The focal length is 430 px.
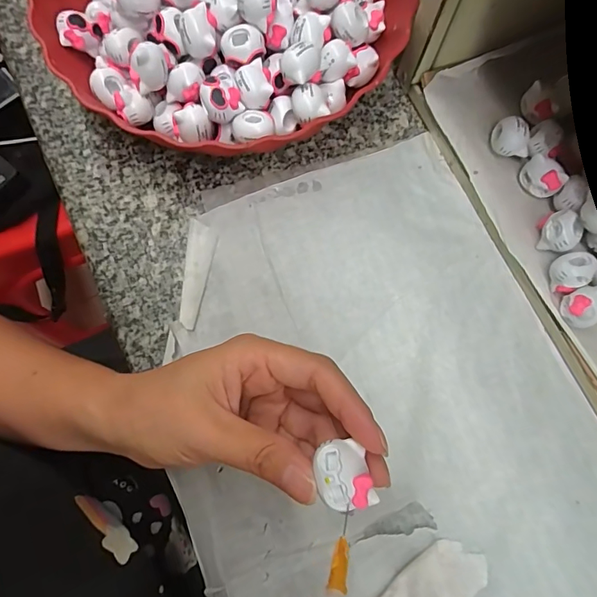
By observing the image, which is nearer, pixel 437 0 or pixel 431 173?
pixel 437 0

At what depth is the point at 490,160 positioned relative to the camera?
0.285 metres

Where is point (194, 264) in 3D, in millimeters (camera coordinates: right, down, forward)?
(-65, -22, 272)

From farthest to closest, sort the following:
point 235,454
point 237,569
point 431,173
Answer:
point 431,173
point 237,569
point 235,454

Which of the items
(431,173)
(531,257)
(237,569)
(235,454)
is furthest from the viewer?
(431,173)

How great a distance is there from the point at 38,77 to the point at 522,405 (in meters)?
0.395

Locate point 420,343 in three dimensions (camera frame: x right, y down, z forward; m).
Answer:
(0.075, 0.027, 0.266)

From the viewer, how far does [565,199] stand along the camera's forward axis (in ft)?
0.852

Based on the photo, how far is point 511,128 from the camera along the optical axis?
0.266 meters

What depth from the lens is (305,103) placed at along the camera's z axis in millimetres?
251

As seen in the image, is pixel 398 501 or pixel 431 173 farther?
pixel 431 173

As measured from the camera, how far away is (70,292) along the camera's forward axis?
63.0cm

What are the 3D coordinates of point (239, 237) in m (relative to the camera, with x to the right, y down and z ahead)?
(-0.037, -0.039, 0.276)

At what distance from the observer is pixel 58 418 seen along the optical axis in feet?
0.707

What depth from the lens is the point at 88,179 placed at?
0.293m

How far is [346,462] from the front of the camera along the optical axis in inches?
6.33

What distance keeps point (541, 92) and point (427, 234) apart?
0.367ft

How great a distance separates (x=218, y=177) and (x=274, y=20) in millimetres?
99

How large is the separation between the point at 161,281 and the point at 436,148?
20.6 centimetres

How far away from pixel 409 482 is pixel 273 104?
0.783 ft

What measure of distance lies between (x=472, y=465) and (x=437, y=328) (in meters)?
0.081

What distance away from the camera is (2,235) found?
0.553 metres

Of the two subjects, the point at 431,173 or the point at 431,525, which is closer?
the point at 431,525
